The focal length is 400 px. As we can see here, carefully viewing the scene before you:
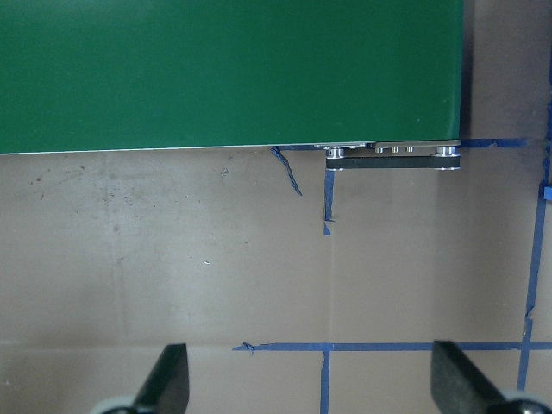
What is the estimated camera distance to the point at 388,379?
488mm

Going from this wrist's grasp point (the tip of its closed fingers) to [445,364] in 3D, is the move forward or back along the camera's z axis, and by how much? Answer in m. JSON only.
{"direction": "back", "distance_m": 0.027}

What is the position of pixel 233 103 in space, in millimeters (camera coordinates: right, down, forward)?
(-41, -96, 370)

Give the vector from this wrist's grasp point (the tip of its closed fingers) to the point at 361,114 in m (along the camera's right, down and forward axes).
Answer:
(0.065, -0.143, 0.208)

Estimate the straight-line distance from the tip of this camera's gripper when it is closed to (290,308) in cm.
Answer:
32.2

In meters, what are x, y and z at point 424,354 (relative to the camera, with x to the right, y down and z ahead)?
(0.176, 0.177, 0.481)

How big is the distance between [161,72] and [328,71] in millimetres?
152

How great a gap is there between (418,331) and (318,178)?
0.720ft

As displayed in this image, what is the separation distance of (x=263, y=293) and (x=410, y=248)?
178 millimetres

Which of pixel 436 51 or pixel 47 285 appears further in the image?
pixel 47 285

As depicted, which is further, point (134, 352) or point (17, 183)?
point (134, 352)

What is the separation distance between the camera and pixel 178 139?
0.374 m

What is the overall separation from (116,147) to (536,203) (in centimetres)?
45.0

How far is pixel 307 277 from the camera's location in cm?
46.9

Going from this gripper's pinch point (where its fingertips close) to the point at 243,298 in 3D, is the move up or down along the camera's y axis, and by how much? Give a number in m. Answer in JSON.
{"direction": "down", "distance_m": 0.051}

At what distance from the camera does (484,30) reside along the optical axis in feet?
1.376

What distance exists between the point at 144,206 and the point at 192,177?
66 mm

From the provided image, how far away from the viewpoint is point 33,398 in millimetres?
503

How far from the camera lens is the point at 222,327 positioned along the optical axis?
18.97 inches

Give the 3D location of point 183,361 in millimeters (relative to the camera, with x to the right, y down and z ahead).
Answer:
(-33, 54, 141)

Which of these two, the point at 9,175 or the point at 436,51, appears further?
the point at 9,175

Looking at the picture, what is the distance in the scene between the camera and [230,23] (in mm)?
360

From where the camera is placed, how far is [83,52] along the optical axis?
14.43 inches

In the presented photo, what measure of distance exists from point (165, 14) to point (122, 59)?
5.6 centimetres

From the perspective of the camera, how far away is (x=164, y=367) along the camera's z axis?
0.413 ft
